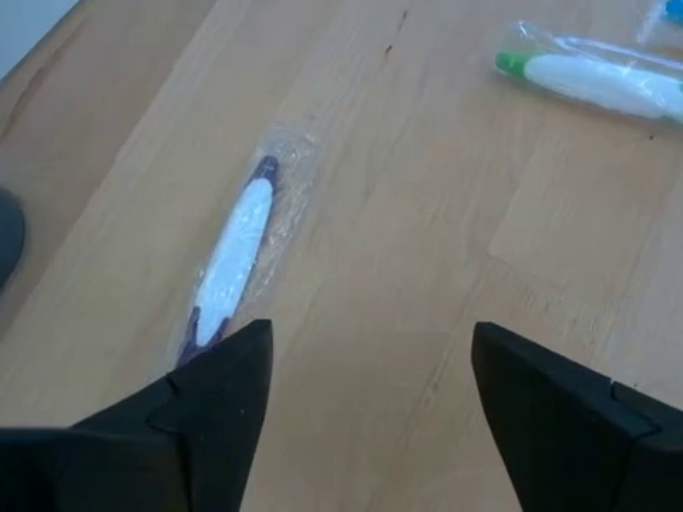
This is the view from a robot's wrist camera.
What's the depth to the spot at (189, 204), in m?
0.169 meters
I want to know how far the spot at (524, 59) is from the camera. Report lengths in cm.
17.7 centimeters
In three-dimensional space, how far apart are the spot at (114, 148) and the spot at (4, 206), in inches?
1.7 inches
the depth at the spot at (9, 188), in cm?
17.2 centimeters
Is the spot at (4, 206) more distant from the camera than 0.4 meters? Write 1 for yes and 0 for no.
0
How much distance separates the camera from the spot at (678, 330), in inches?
6.1 inches
